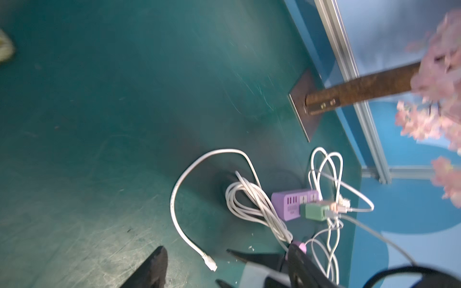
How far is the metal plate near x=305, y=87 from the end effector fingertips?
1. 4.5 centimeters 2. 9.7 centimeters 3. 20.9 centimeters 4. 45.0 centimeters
4
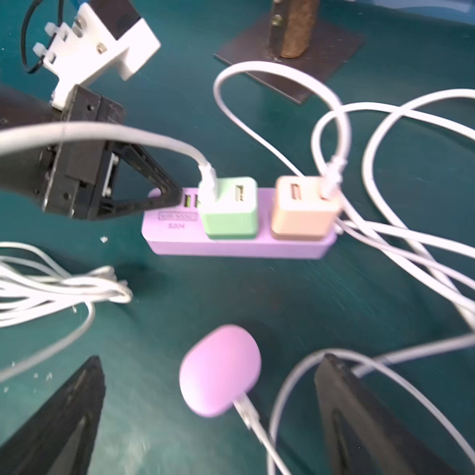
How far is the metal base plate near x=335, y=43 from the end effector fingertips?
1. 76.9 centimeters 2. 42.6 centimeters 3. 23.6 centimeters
2
